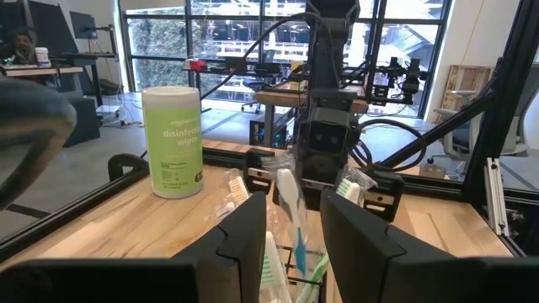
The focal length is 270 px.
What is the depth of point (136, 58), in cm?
494.0
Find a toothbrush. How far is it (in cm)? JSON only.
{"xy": [349, 188], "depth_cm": 20.9}
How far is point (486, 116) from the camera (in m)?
0.53
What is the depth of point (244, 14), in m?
4.34
